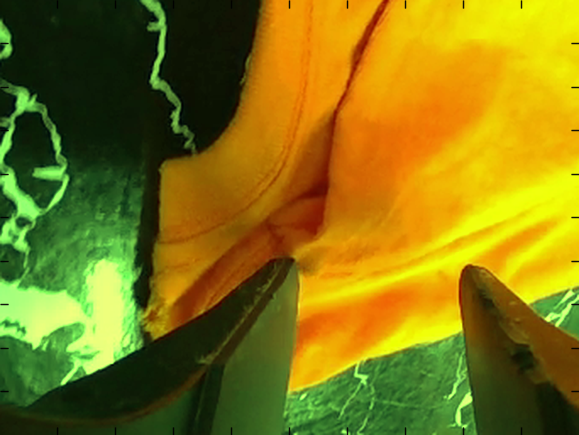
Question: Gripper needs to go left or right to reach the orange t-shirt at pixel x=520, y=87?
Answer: right

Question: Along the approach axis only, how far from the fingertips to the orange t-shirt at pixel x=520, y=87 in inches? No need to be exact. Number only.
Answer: 2

